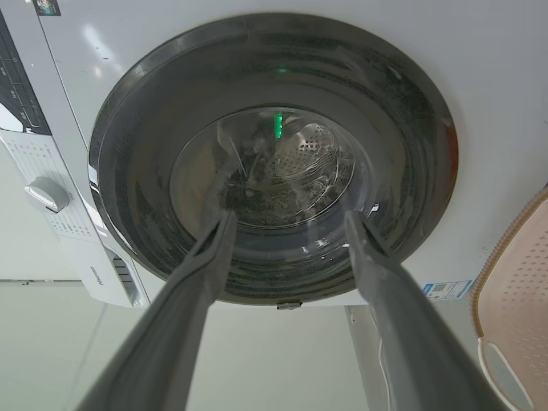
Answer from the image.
The surface at x=413, y=191 lies at roughly 15.1 inches from the camera.
The surface at x=38, y=382 lies at roughly 42.4 inches from the camera.
The surface at x=312, y=16 lies at roughly 10.9 inches from the camera.
The surface at x=189, y=49 lies at roughly 10.7 inches from the camera.
The surface at x=490, y=154 lies at roughly 15.7 inches from the camera.
